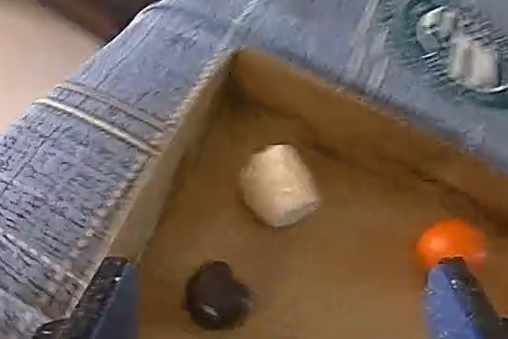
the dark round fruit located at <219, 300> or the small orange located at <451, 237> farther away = The small orange
